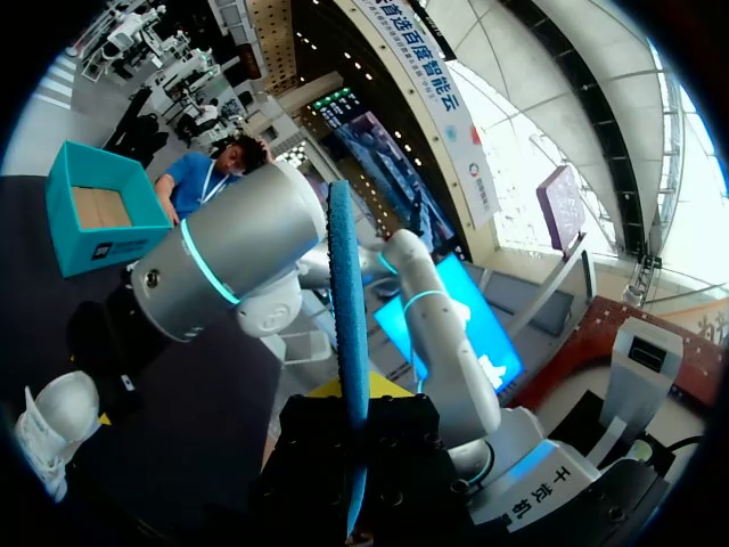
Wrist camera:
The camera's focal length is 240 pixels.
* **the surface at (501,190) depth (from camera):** 6.40 m
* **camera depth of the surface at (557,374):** 1.58 m
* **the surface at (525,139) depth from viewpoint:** 4.75 m
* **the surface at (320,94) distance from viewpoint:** 6.47 m
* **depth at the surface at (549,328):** 2.08 m
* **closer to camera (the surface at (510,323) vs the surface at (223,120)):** the surface at (510,323)
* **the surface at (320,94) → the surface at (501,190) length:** 6.91 m
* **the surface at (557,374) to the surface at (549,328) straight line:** 0.66 m
